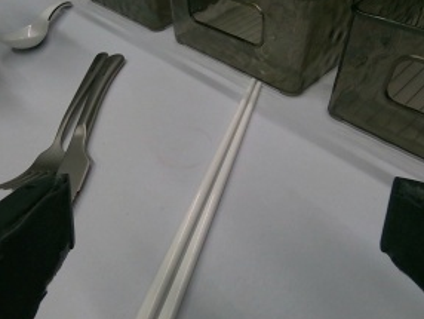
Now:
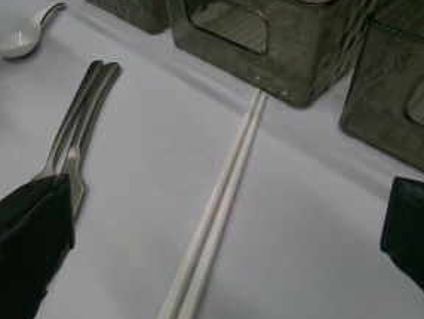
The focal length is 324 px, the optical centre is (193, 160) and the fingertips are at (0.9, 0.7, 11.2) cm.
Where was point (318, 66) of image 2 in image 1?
[308, 56]
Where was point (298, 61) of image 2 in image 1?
[291, 51]
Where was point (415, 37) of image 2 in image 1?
[396, 22]
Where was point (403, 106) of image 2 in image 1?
[384, 87]
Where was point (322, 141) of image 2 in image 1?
[312, 124]
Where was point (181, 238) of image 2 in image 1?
[179, 206]
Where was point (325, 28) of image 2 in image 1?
[315, 20]
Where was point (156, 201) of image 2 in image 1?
[157, 173]
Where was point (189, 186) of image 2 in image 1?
[188, 161]
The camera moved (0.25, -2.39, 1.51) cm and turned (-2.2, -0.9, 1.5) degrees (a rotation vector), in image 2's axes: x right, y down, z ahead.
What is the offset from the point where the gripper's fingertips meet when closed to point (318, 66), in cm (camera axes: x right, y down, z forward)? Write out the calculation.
Same point in image 1: (308, 56)
Lens distortion: small
Corrected for the turn = (308, 56) rotated by (2.2, 0.9, -1.5) degrees = (312, 38)
Shift in y = 38 - 66 = -28 px
Pixels from centre = 38 - 160 = -122 px
Depth = (focal length × move down - pixels from centre × move ahead) / shift = (324 × (-2.39) - (-122) × 1.51) / (-28) = (-774.36 - (-184.22)) / (-28) = -590.14 / (-28) = 21.1 cm
Right of the camera = (x - centre x) × depth / focal length = (318 - 193) × 21.1 / 324 = 8.1 cm
Down from the camera = (y - centre y) × depth / focal length = (66 - 160) × 21.1 / 324 = -6.1 cm
From the fingertips = (right, down, depth) - fingertips = (8.1, -6.1, 21.1) - (0.9, 0.7, 11.2) = (7.2, -6.8, 9.9) cm
If I closed now, would that point be between the fingertips? no
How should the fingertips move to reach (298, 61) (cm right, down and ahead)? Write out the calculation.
Same point in image 1: (291, 51)
Lens distortion: small
Corrected for the turn = (291, 51) rotated by (2.2, 0.9, -1.5) degrees = (295, 34)
Shift in y = 34 - 61 = -27 px
Pixels from centre = 34 - 160 = -126 px
Depth = (focal length × move down - pixels from centre × move ahead) / shift = (324 × (-2.39) - (-126) × 1.51) / (-27) = (-774.36 - (-190.26)) / (-27) = -584.1 / (-27) = 21.6 cm
Right of the camera = (x - centre x) × depth / focal length = (298 - 193) × 21.6 / 324 = 7.0 cm
Down from the camera = (y - centre y) × depth / focal length = (61 - 160) × 21.6 / 324 = -6.6 cm
From the fingertips = (right, down, depth) - fingertips = (7.0, -6.6, 21.6) - (0.9, 0.7, 11.2) = (6.1, -7.3, 10.4) cm
If I closed now, would that point be between the fingertips? no
